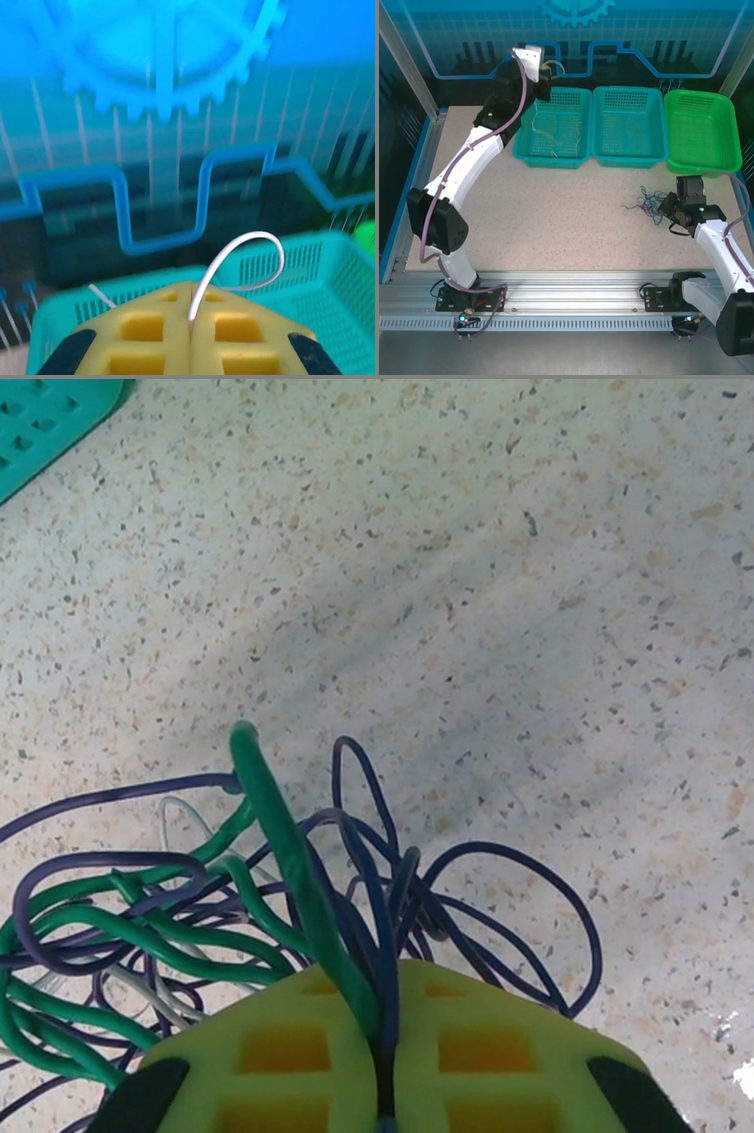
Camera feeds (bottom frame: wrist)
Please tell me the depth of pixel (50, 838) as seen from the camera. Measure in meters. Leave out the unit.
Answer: 0.218
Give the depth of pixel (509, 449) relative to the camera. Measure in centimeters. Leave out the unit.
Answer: 17.6
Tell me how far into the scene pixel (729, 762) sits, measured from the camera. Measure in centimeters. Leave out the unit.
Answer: 15.7
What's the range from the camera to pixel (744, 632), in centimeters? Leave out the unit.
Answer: 15.7
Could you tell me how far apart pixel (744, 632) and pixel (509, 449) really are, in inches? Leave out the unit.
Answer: 3.2
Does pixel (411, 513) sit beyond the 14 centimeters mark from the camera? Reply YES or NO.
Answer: YES
